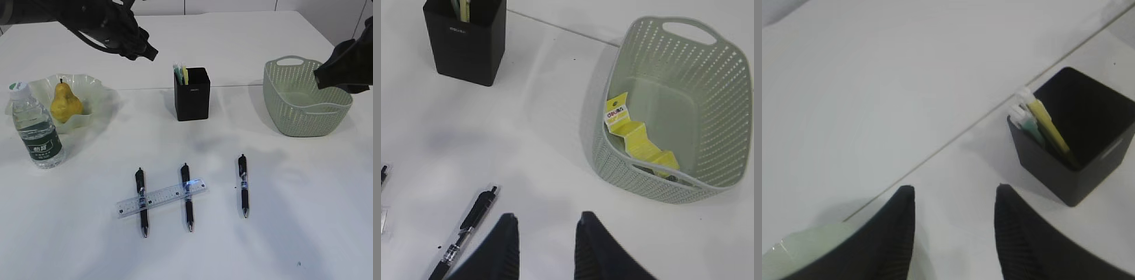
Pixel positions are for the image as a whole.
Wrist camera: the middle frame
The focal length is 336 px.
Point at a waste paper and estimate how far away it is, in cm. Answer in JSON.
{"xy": [637, 135], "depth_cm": 42.3}
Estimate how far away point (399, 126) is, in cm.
40.3
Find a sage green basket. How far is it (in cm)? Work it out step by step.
Location: (733, 89)
Opposite edges: (652, 199), (688, 19)
Size in the image = sqrt((688 - 652)^2 + (199 - 19)^2) = 184 px
Physical size: about 23.6 cm
Depth = focal length * physical size / size in the image = 336 * 23.6 / 184 = 43.1 cm
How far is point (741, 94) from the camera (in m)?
0.393
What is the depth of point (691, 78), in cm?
46.3
